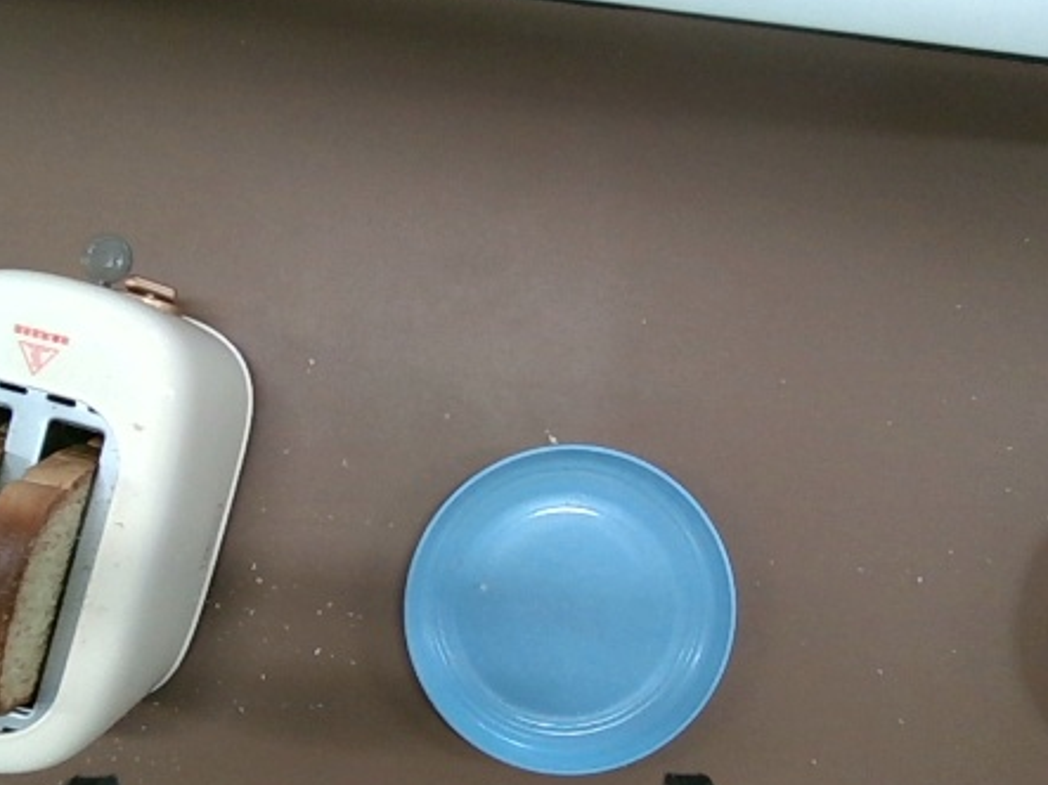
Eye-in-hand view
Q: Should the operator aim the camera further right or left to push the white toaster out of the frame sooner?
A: right
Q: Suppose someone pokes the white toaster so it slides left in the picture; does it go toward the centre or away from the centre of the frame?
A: away from the centre
